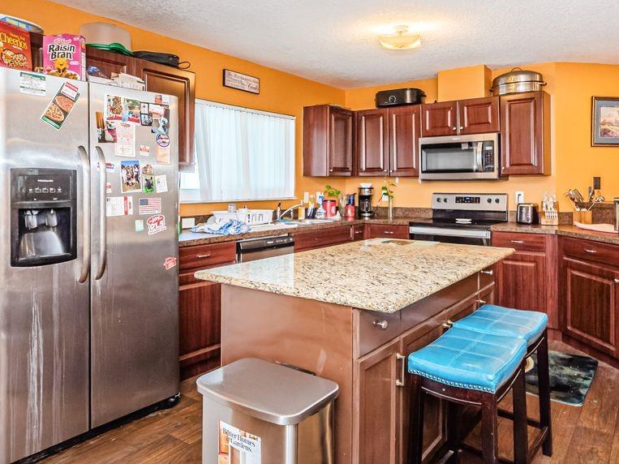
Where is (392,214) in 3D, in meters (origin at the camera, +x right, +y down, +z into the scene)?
(0.98, -0.21, 5.43)

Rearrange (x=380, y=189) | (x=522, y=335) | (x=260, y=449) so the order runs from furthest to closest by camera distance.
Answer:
(x=380, y=189), (x=522, y=335), (x=260, y=449)

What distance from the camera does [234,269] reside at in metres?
2.03

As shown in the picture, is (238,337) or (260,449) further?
(238,337)

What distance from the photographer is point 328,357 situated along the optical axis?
62.9 inches

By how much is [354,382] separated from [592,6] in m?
3.03

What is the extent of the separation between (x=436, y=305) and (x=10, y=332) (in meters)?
1.91

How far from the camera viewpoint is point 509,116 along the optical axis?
4.32 meters

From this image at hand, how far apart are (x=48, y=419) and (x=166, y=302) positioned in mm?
813

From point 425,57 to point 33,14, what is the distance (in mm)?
3136

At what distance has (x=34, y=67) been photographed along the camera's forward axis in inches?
99.4

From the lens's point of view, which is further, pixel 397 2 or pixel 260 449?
pixel 397 2

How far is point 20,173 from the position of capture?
2.11 meters

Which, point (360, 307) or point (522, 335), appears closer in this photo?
point (360, 307)

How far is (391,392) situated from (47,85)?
207 centimetres

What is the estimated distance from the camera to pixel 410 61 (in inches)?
175

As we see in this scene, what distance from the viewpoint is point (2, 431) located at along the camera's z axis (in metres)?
2.09

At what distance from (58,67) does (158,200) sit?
2.72ft

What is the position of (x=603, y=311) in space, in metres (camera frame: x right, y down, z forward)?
(2.19, 0.59, 3.38)

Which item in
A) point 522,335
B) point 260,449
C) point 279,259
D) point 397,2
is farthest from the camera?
point 397,2

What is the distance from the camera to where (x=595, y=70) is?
4.31m

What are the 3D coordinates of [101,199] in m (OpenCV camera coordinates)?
(-1.08, -0.17, 2.41)

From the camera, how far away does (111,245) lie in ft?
8.08
